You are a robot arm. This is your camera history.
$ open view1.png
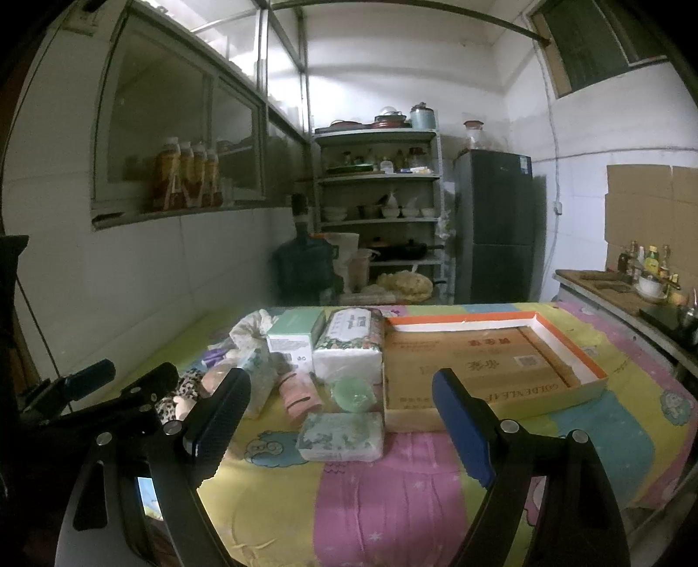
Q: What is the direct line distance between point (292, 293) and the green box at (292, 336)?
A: 34.1 inches
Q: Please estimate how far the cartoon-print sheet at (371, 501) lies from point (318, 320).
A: 9.8 inches
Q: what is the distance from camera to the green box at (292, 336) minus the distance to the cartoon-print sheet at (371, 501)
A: 6.8 inches
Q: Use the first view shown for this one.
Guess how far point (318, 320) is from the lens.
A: 14.6 inches
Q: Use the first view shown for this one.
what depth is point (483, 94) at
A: 71.3 inches
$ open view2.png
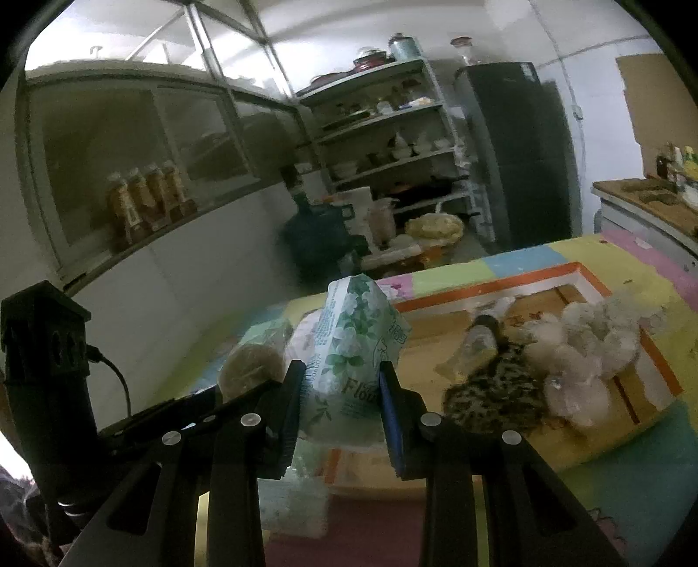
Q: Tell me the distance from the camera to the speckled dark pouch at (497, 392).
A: 7.0 inches
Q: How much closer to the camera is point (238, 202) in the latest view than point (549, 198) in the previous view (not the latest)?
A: 29.5 inches
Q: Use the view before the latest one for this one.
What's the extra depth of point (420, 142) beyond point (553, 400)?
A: 71.6 inches
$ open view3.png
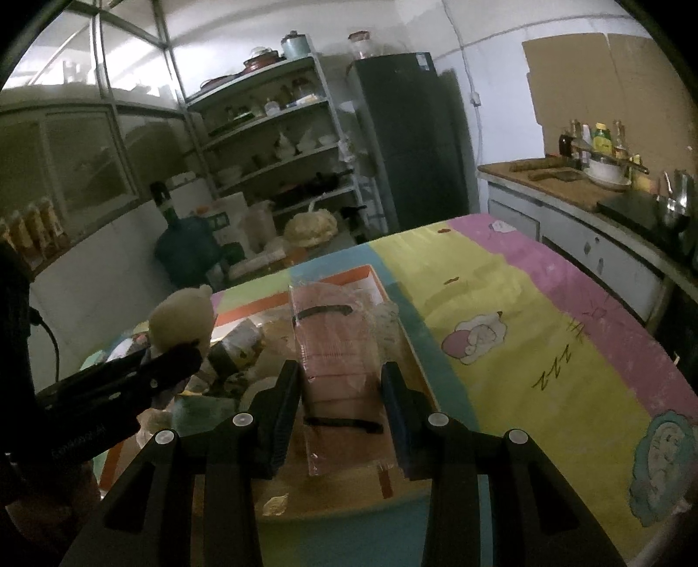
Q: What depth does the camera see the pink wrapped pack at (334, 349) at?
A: 4.7 inches
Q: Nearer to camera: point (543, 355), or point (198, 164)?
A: Point (543, 355)
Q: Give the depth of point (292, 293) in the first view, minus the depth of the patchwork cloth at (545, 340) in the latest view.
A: 39.9 inches
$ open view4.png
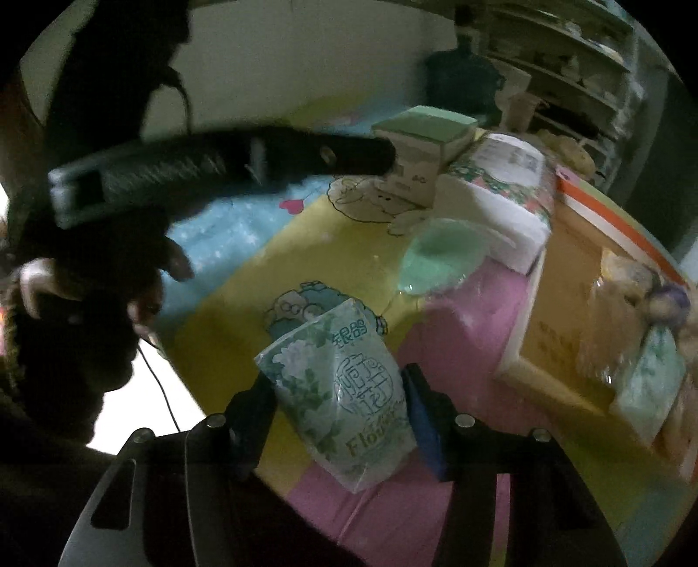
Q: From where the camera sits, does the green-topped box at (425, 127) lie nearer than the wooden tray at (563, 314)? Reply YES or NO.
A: NO
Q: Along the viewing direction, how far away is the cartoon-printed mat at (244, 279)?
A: 7.1 inches
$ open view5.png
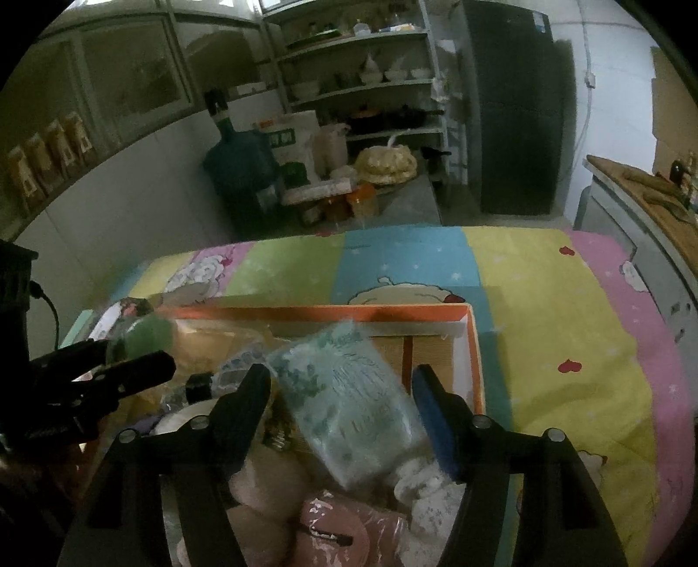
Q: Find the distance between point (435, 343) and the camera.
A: 6.7 inches
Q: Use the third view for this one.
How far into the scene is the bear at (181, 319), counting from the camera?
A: 5.4 inches
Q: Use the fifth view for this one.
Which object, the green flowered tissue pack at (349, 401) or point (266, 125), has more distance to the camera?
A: Point (266, 125)
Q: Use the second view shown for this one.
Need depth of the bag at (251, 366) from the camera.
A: 5.9 inches
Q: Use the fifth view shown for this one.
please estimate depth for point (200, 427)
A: 2.7 inches
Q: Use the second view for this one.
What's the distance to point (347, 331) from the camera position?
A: 4.3 inches
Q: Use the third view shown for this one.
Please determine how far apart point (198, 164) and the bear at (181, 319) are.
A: 78.8 inches
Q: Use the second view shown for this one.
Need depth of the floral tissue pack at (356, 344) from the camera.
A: 4.3 inches
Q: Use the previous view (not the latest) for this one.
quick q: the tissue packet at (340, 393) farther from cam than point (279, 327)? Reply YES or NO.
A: NO
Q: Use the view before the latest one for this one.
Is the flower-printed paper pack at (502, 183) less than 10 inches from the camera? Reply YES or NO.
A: YES
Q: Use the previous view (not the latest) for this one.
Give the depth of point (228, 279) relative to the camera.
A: 7.1 inches
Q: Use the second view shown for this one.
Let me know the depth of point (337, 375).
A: 3.9 inches
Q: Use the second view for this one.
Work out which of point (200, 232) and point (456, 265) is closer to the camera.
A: Point (456, 265)
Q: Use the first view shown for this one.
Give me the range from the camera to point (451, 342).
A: 15.7 inches
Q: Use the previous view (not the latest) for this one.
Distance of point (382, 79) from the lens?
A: 21.6 inches
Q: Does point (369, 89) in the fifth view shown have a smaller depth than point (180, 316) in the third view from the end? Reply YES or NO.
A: NO
